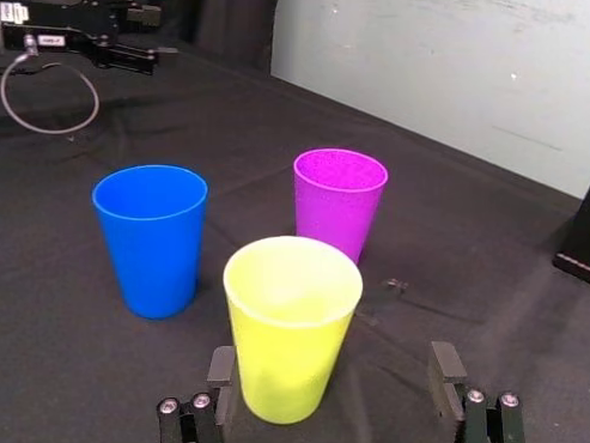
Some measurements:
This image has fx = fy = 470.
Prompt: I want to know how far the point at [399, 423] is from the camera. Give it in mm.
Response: 252 mm

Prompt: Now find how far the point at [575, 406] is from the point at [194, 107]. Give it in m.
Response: 0.520 m

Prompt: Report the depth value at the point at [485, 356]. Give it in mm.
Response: 297 mm

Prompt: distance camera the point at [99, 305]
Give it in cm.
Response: 30.5 cm

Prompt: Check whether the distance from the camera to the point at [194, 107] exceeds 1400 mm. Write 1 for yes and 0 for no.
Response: 0

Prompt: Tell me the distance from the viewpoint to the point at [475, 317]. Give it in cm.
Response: 32.6 cm

